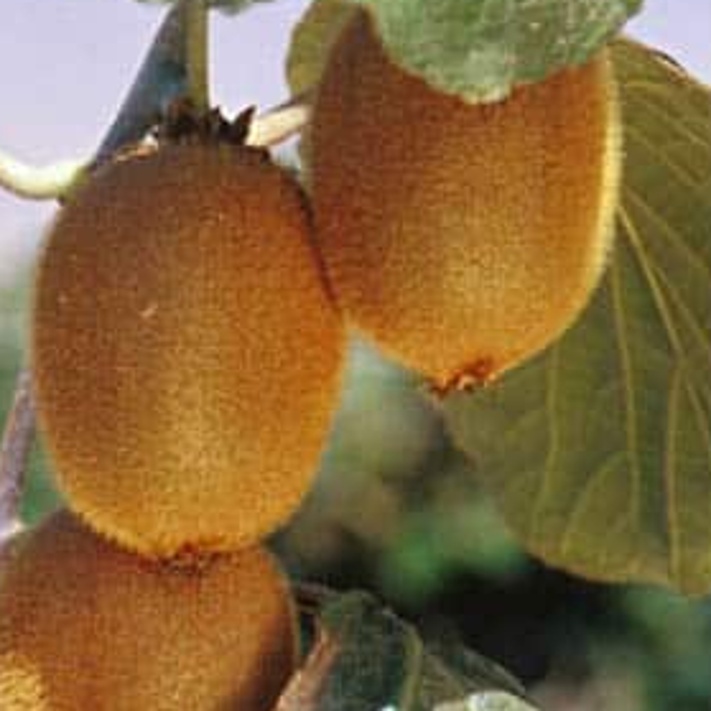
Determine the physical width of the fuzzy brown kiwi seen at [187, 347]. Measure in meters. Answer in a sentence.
To fit around the fuzzy brown kiwi seen at [187, 347], the fingers should spread 0.047 m.

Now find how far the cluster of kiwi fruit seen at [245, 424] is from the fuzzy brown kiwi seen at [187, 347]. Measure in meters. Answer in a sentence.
Measured in 3D, the distance from the fuzzy brown kiwi seen at [187, 347] to the cluster of kiwi fruit seen at [245, 424] is 0.015 m.

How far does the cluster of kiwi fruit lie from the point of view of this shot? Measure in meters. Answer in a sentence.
In camera coordinates, the cluster of kiwi fruit has a depth of 0.709 m.

